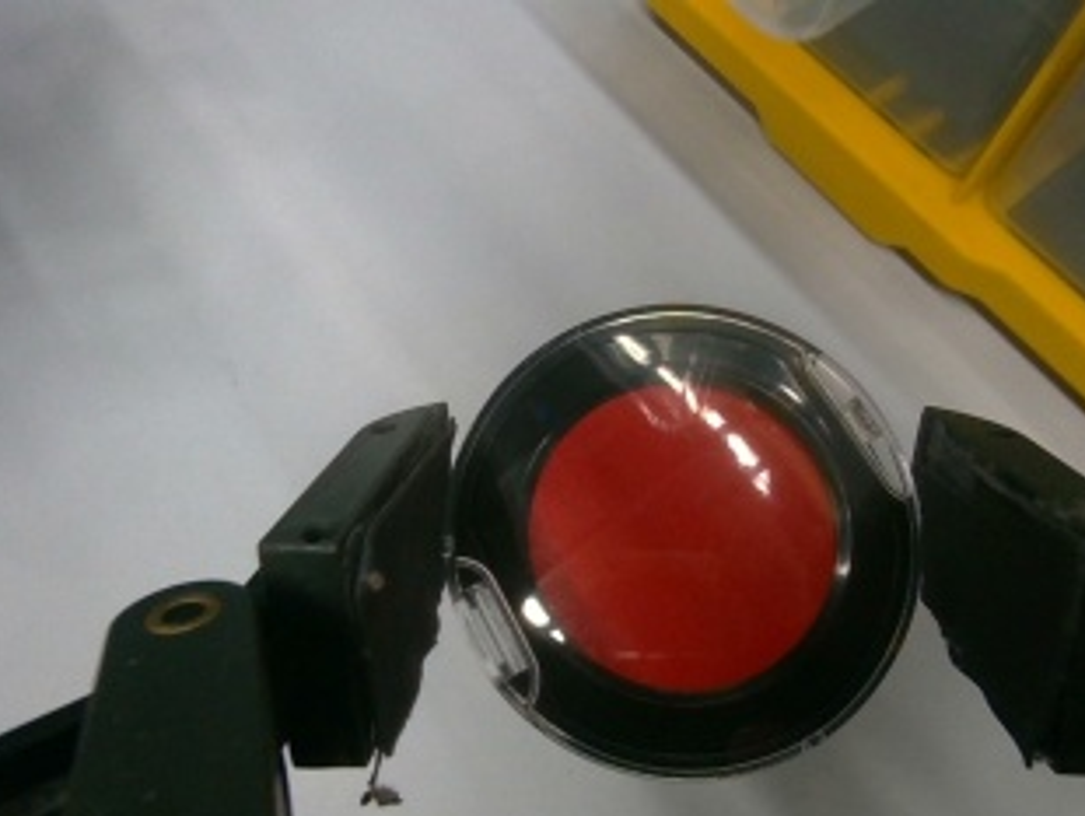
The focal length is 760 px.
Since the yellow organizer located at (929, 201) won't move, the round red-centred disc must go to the right in the image to meet it.
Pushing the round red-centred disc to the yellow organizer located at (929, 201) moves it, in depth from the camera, farther
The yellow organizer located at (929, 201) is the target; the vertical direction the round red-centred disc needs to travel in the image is up.
